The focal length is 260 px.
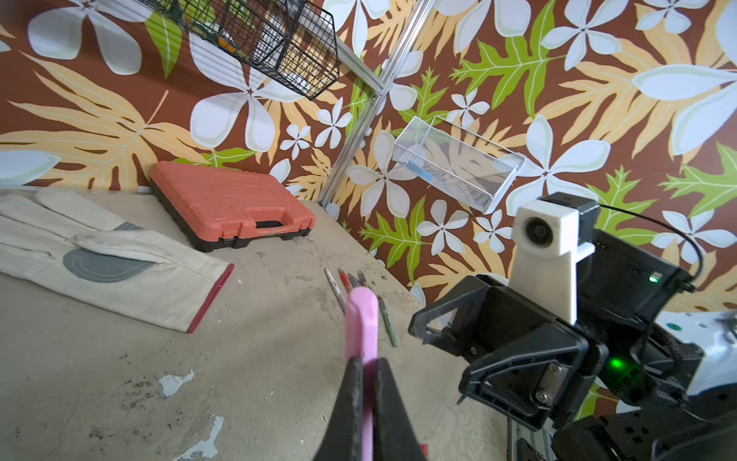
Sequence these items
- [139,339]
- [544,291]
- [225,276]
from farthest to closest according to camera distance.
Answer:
1. [225,276]
2. [139,339]
3. [544,291]

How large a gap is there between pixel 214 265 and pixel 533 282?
40.0 cm

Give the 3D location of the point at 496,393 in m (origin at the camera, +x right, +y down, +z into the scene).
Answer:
(0.080, 0.095, 0.159)

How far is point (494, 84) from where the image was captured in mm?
644

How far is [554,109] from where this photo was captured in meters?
0.583

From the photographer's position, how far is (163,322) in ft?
0.952

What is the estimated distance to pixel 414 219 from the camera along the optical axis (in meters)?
0.768

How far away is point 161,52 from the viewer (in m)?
0.386

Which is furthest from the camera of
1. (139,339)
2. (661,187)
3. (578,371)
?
(661,187)

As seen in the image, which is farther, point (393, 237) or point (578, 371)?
point (393, 237)

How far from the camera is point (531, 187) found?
0.613m

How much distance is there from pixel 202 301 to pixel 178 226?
0.537 ft

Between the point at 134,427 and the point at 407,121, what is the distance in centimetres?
78.1

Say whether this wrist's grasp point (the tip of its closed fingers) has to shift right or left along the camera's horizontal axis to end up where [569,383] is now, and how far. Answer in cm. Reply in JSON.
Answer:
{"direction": "right", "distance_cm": 13.4}

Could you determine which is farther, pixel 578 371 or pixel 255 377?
pixel 255 377

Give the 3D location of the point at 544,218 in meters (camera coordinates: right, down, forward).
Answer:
(0.118, -0.006, 0.171)

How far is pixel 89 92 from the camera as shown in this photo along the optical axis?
356 millimetres

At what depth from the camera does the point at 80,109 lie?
14.17 inches

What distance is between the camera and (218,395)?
0.274m

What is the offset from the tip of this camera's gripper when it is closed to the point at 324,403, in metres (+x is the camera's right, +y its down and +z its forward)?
(-0.054, 0.160, 0.234)

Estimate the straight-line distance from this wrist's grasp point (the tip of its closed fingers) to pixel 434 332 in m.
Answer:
0.125

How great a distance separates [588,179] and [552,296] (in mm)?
522

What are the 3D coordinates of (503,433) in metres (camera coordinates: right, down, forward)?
(0.250, 0.350, 0.470)

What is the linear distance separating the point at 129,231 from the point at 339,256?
39.7cm

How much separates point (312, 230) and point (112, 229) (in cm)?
38.5

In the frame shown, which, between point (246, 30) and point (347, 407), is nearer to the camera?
point (347, 407)

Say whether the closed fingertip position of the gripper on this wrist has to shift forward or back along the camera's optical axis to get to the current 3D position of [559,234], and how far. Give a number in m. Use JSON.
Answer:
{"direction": "forward", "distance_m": 0.070}
